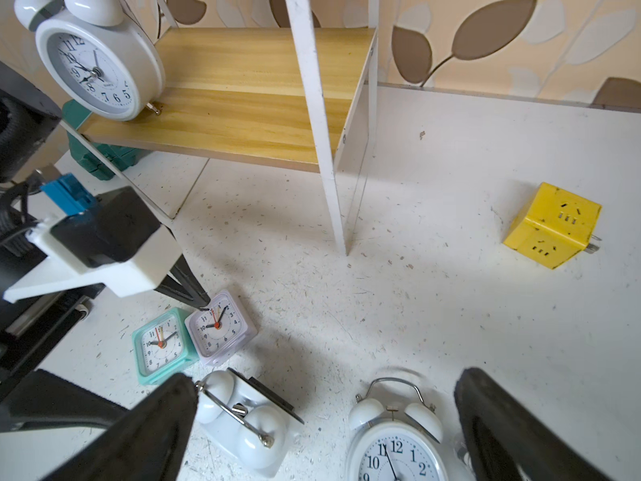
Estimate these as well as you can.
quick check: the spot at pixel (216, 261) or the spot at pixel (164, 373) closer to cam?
The spot at pixel (164, 373)

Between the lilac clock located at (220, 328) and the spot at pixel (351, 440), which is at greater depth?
The lilac clock located at (220, 328)

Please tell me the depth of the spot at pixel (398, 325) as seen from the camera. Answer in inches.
12.5 inches

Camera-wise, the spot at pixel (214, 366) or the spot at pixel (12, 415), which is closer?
The spot at pixel (12, 415)

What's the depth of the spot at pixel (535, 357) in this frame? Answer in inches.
11.2 inches

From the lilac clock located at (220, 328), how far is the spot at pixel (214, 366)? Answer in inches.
1.7 inches

